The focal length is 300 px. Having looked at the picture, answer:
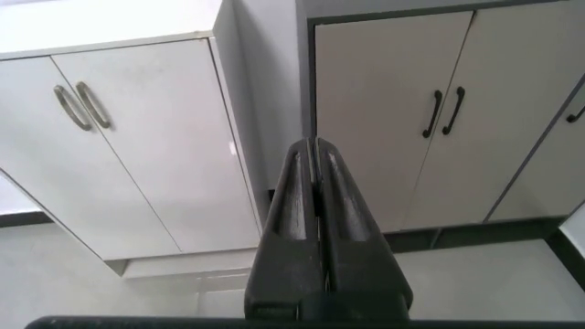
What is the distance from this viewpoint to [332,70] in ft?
1.96

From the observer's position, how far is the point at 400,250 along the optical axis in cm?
115.2

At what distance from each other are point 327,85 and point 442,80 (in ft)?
0.85

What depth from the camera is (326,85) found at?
2.039ft

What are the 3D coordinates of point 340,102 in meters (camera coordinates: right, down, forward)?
(0.111, -0.131, 0.658)

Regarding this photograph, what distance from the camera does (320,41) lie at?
1.823 ft

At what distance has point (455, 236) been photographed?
3.803 feet

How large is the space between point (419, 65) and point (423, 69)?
1.7 cm

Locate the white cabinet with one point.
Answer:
(137,137)

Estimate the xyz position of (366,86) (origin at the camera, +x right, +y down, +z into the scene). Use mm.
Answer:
(162, -162, 635)

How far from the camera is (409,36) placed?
1.862 ft

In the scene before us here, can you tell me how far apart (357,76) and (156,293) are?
98.9cm

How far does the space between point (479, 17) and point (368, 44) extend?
21.7 centimetres

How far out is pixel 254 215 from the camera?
94.0 cm

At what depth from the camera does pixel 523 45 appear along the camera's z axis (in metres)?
0.62
